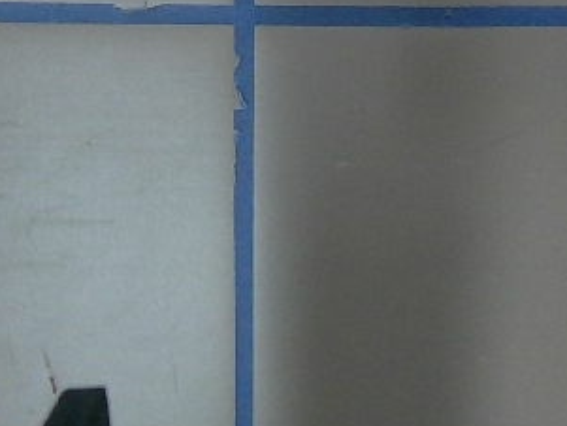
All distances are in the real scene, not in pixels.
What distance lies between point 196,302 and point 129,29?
0.475ft

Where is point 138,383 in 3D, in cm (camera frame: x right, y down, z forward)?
(-7.8, 9.1, 47.8)

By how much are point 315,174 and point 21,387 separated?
195 millimetres

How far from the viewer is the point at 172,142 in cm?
44.9

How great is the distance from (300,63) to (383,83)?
0.141ft

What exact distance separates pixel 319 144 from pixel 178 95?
75 millimetres

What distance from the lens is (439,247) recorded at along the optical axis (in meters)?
0.459

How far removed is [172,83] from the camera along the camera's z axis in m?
0.443

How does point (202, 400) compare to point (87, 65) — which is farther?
point (202, 400)

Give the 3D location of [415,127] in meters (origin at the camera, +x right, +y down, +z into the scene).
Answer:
(0.067, -0.044, 0.446)

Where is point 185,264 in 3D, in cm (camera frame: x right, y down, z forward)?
(-5.1, 2.7, 46.3)

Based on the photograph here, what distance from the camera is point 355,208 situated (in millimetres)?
455

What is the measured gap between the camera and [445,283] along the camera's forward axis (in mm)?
463

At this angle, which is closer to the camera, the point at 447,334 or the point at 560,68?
the point at 560,68

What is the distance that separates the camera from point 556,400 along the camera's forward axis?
476mm

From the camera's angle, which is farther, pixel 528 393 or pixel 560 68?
pixel 528 393

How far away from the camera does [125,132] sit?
44.8 cm

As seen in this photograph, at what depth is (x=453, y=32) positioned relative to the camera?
0.435m

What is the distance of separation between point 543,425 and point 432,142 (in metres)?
0.169

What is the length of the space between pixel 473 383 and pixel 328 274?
0.100 metres

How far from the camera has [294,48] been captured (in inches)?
17.25
